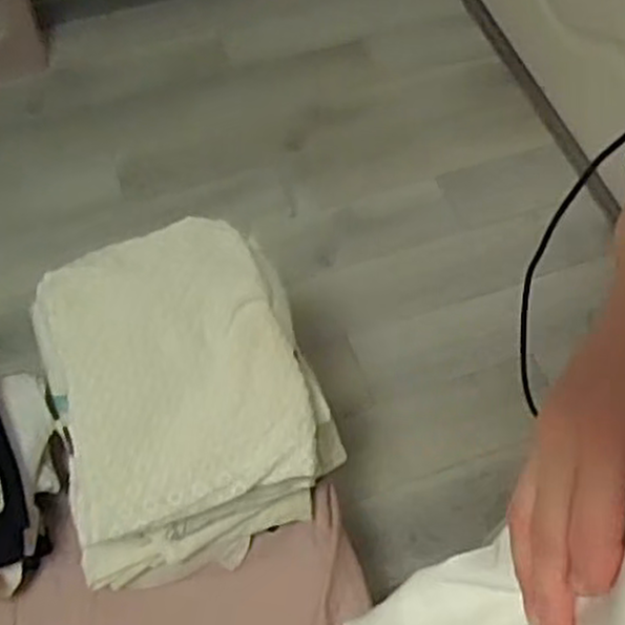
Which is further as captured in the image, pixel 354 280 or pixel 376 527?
pixel 354 280

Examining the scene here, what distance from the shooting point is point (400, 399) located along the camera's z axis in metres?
1.37

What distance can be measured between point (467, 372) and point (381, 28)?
883 mm

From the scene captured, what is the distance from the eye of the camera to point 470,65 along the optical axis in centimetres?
174.3

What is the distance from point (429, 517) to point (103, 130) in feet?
3.42

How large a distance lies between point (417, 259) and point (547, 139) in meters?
0.41

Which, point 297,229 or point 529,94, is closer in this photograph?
point 297,229

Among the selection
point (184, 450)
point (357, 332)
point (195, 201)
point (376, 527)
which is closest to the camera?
point (184, 450)

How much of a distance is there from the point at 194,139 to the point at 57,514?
3.354ft

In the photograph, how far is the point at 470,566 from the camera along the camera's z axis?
34.2cm

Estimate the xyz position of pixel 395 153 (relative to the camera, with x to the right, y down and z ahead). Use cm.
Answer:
(16.6, -31.8, 159.1)

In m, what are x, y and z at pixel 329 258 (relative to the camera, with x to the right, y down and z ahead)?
(0.032, -0.101, 1.503)

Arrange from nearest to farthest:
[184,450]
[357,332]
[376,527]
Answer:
[184,450]
[376,527]
[357,332]

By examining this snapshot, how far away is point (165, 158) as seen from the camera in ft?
5.76

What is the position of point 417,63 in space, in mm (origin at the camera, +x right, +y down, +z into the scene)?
(230, -544, 1732)

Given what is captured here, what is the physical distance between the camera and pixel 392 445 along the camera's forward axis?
133.6 centimetres

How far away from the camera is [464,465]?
1336 millimetres

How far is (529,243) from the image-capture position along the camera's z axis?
1.58 m

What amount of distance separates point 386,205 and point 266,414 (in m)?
0.84

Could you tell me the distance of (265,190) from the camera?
1666 millimetres

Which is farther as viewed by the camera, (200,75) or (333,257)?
(200,75)

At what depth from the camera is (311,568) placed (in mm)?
938

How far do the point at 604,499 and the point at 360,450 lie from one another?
3.498 feet
